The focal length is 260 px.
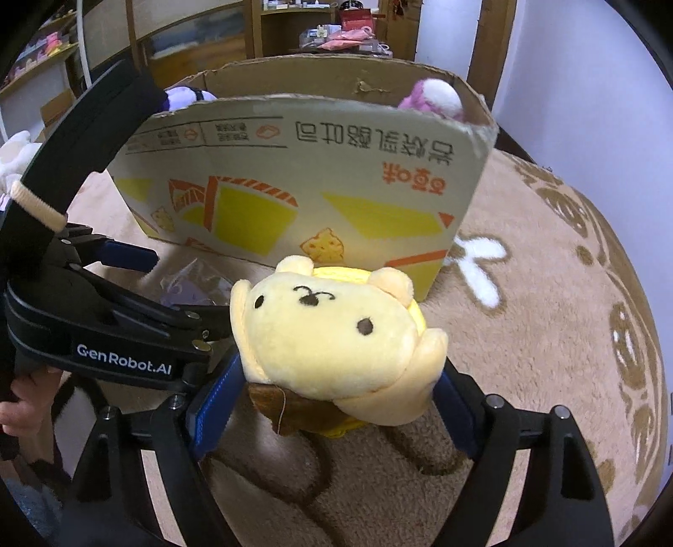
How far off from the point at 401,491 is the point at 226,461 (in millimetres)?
88

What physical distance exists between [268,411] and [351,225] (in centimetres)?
8.7

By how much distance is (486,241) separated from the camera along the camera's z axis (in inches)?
7.02

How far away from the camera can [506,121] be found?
1297 mm

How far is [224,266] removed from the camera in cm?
16.7

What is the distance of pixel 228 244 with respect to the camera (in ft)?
0.52

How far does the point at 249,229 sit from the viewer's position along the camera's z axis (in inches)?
5.51

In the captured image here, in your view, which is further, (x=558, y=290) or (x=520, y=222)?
(x=520, y=222)

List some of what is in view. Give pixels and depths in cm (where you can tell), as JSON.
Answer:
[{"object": "box", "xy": [316, 177], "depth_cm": 9.9}, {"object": "beige patterned carpet", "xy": [568, 295]}, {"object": "purple plush", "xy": [185, 95], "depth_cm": 12.8}, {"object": "yellow bear plush", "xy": [337, 337], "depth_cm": 9.2}, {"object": "pink plush", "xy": [433, 99], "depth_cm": 9.1}]

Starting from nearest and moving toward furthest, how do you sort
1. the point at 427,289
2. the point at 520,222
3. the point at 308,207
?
the point at 308,207
the point at 427,289
the point at 520,222

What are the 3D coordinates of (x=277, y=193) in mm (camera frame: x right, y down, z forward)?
(-27, -39, 112)

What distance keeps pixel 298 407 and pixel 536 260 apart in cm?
20.4

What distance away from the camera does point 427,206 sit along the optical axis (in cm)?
9.5

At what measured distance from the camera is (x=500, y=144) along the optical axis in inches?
55.65

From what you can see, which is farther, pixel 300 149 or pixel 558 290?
pixel 558 290

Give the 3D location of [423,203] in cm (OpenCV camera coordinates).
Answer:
(3.4, -3.0, 9.5)

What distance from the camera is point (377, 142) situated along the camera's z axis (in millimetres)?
79

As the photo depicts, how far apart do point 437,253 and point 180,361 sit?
0.12 meters
